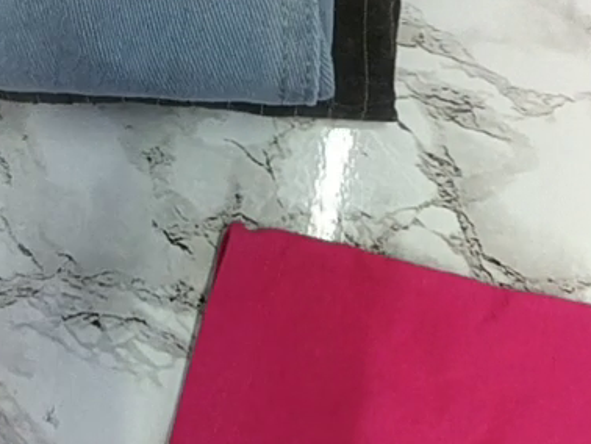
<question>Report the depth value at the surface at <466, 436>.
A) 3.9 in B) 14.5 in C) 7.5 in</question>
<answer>C</answer>
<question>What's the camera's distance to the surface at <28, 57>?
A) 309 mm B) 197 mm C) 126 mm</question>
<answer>C</answer>
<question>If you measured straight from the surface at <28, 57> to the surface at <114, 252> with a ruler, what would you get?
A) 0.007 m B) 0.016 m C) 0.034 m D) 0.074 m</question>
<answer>D</answer>
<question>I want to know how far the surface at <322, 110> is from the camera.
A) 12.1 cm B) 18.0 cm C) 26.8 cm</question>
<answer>B</answer>
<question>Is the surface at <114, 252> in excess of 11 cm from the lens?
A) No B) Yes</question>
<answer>B</answer>
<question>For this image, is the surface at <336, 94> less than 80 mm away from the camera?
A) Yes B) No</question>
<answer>B</answer>
